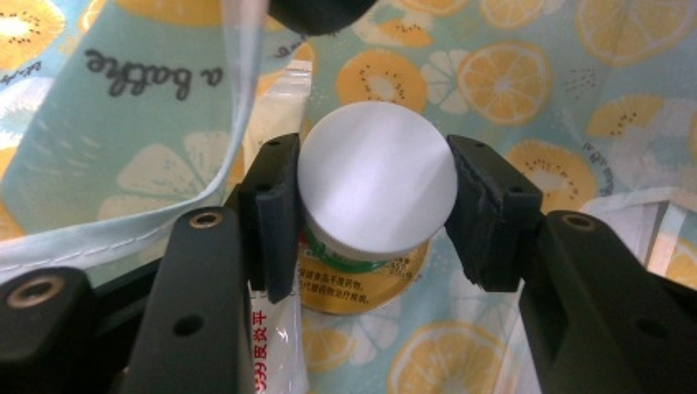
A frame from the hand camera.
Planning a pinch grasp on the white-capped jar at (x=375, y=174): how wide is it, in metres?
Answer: about 0.037 metres
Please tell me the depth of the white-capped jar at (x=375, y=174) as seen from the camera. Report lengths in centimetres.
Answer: about 8.1 centimetres
